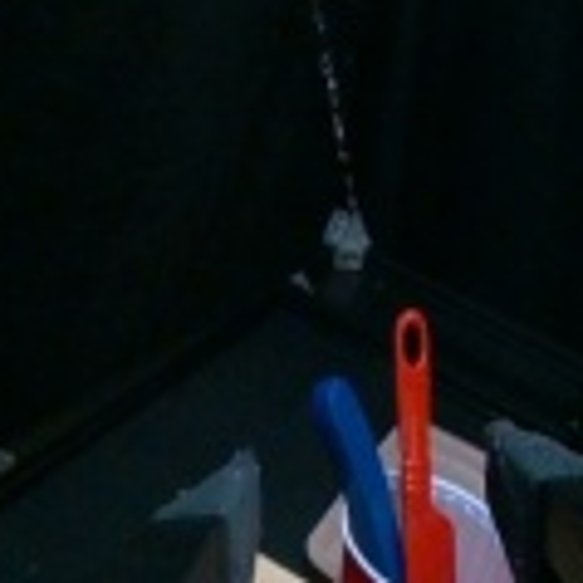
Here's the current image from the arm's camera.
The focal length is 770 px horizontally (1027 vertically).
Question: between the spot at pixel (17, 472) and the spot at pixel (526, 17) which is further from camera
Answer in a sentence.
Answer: Of the spot at pixel (17, 472) and the spot at pixel (526, 17), the one farther from the camera is the spot at pixel (526, 17).

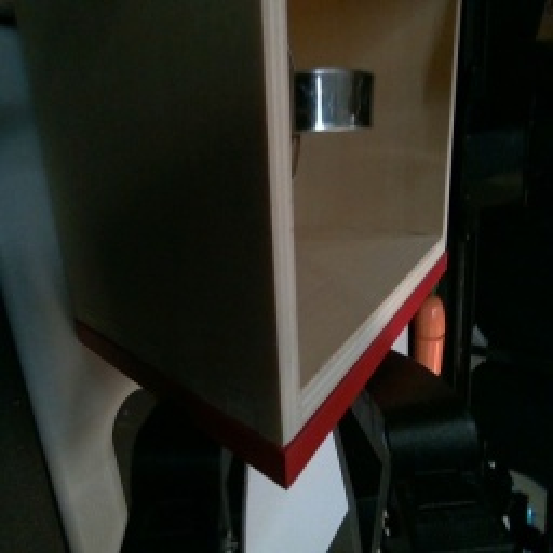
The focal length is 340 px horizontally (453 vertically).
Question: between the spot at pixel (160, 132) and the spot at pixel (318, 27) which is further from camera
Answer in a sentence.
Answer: Of the spot at pixel (160, 132) and the spot at pixel (318, 27), the one farther from the camera is the spot at pixel (318, 27).

